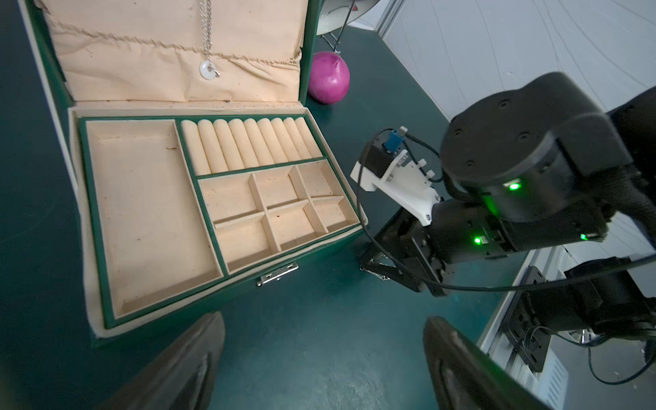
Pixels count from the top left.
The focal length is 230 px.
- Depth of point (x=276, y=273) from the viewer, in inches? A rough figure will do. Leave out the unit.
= 8
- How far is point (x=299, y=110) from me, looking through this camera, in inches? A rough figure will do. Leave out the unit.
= 11
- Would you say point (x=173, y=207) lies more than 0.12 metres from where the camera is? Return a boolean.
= True
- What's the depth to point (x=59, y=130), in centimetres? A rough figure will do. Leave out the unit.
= 16
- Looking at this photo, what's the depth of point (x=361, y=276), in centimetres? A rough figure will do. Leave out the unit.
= 28
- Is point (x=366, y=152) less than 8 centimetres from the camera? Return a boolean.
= False
